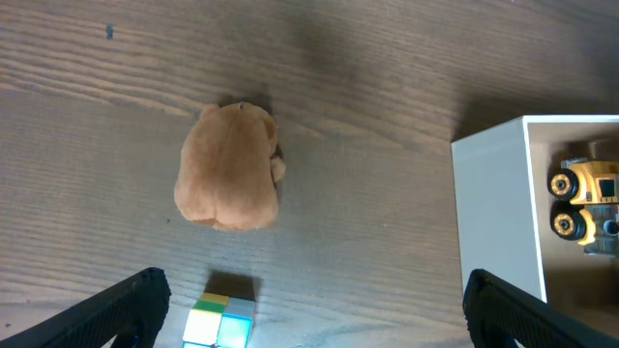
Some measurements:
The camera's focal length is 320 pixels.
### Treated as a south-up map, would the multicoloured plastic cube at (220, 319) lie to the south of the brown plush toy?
No.

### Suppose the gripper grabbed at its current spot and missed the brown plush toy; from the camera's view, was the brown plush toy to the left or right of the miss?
Left.

